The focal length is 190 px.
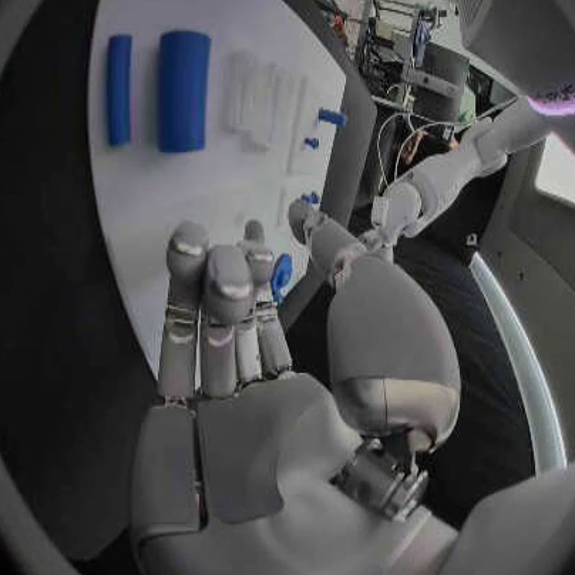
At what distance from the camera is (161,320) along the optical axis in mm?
162

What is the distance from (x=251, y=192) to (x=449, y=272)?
8.369ft

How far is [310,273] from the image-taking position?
57.4 cm

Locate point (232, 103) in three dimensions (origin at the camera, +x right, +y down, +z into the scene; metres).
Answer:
(-0.050, -0.129, 0.132)

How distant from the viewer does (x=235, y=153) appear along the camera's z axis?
6.39 inches

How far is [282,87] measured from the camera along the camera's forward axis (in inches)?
6.51

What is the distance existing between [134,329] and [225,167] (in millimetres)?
148

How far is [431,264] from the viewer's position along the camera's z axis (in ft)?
6.169

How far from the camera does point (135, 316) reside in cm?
13.7

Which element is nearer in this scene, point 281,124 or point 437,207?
point 281,124

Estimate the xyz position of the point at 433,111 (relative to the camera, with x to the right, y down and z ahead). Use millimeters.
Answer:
(942, -888, 784)

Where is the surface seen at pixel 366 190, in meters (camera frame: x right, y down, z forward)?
(0.625, -0.610, 1.341)

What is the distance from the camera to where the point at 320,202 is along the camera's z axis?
0.412 metres

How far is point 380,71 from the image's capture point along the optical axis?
0.906 m

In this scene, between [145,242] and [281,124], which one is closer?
[145,242]

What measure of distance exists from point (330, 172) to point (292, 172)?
180 mm

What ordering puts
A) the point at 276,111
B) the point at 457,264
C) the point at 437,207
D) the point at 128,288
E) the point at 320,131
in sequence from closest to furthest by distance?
the point at 128,288 < the point at 276,111 < the point at 320,131 < the point at 437,207 < the point at 457,264

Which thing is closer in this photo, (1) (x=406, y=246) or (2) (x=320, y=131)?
(2) (x=320, y=131)

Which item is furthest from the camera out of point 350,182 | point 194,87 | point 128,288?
point 350,182

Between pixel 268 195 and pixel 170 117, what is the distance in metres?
0.161

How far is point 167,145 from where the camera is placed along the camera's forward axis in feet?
0.300

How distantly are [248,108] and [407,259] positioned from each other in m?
2.207

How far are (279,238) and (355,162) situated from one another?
1.361ft
